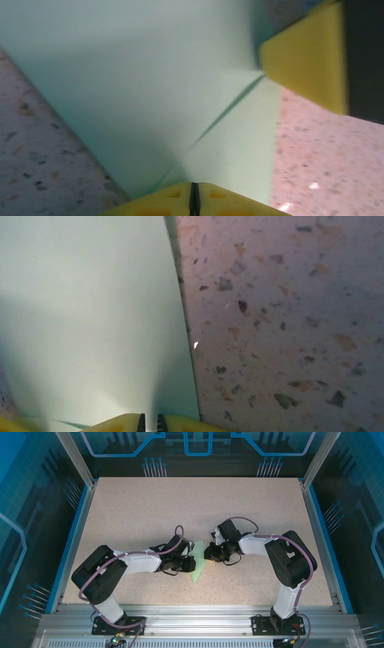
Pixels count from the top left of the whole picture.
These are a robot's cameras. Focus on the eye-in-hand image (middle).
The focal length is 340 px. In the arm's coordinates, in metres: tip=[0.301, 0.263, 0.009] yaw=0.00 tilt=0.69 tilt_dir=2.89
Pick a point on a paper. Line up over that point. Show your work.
Paper: pixel (69, 250)
Where the gripper would land: (159, 423)
Error right in the image ≈ -0.033 m
Error up in the image ≈ 0.047 m
Image right, in the arm's axes = (cos(yaw), sin(yaw)) = (cos(0.00), sin(0.00)) = (1.000, 0.000)
Image up, in the arm's axes = (-sin(yaw), cos(yaw)) = (0.000, 1.000)
Move = error right × image right + error up × image up = -0.033 × (1.000, 0.000) + 0.047 × (0.000, 1.000) = (-0.033, 0.047) m
Goal = tip + move = (0.301, 0.263) + (-0.033, 0.047) = (0.268, 0.310) m
Length of the move = √((-0.033)² + 0.047²) = 0.057 m
Already lined up (within 0.02 m)? 0.057 ≥ 0.02, so no
